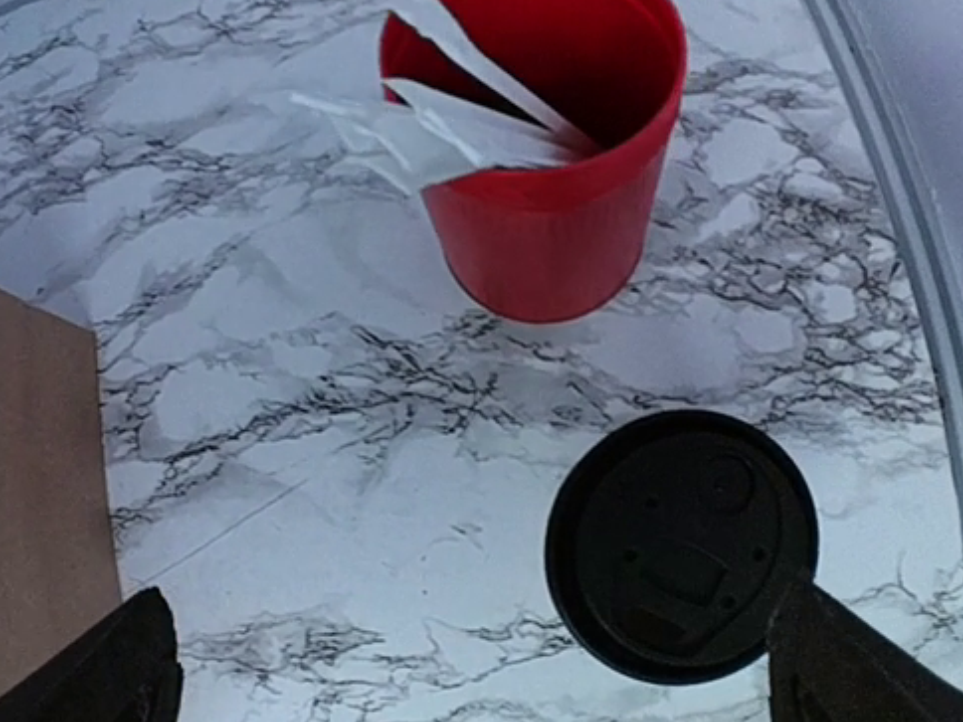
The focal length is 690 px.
which closer to hand, the red cylinder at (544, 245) or the black lid ... black lid
